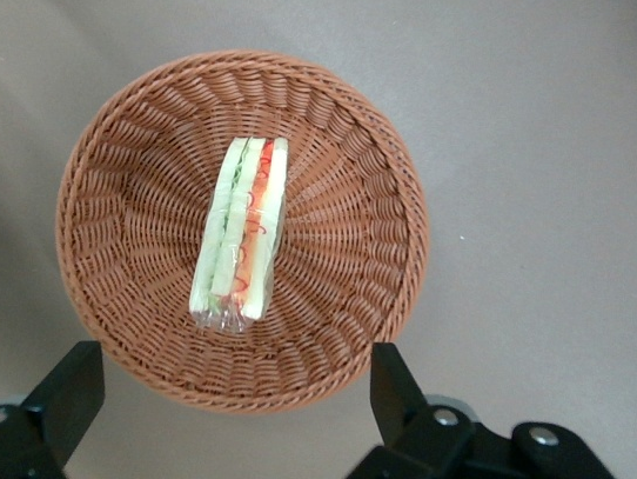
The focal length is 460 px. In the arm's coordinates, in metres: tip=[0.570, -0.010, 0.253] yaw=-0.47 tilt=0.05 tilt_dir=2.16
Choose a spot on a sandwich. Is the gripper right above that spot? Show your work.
Sandwich: pixel (241, 234)
Spot straight below the gripper: (264, 250)
Error right in the picture ≈ -0.016 m
Error up in the picture ≈ 0.009 m
Picture right, in the arm's axes = (cos(yaw), sin(yaw)) = (cos(-0.47), sin(-0.47)) = (0.892, -0.453)
Picture up, in the arm's axes = (-sin(yaw), cos(yaw)) = (0.453, 0.892)
Move = error right · picture right + error up · picture up = -0.016 · (0.892, -0.453) + 0.009 · (0.453, 0.892) = (-0.010, 0.015) m
New position = tip + move = (0.570, -0.010) + (-0.010, 0.015) = (0.560, 0.005) m
Length of the move = √((-0.010)² + 0.015²) = 0.018 m
Lined up (within 0.02 m)? 0.018 < 0.02, so yes
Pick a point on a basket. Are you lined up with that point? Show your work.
Basket: pixel (360, 267)
Spot straight below the gripper: (264, 250)
Error right in the picture ≈ 0.078 m
Error up in the picture ≈ -0.039 m
Picture right, in the arm's axes = (cos(yaw), sin(yaw)) = (cos(-0.47), sin(-0.47)) = (0.892, -0.453)
Picture up, in the arm's axes = (-sin(yaw), cos(yaw)) = (0.453, 0.892)
Move = error right · picture right + error up · picture up = 0.078 · (0.892, -0.453) + (-0.039) · (0.453, 0.892) = (0.052, -0.070) m
New position = tip + move = (0.570, -0.010) + (0.052, -0.070) = (0.622, -0.080) m
Length of the move = √(0.052² + (-0.070)²) = 0.087 m
Lined up (within 0.02 m)? 0.087 ≥ 0.02, so no
